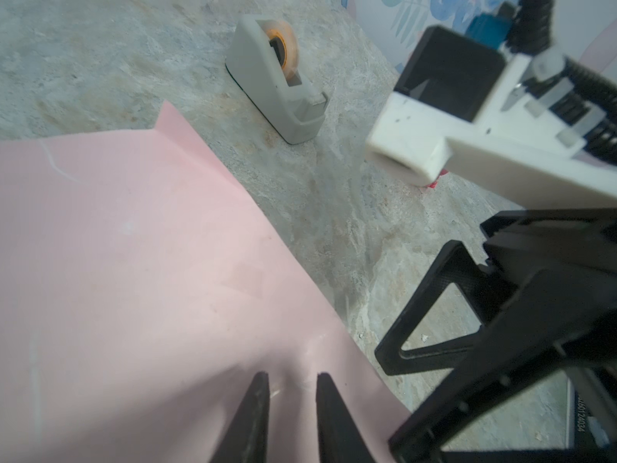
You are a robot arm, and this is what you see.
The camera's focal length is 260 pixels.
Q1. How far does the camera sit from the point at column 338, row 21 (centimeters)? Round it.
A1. 47 cm

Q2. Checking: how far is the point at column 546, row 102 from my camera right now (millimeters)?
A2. 96 mm

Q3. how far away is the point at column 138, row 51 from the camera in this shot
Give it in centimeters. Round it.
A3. 23 cm

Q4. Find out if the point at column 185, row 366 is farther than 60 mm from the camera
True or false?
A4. true

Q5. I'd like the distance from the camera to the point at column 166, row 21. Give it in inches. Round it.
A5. 10 in

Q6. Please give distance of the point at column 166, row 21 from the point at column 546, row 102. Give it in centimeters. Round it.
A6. 33 cm

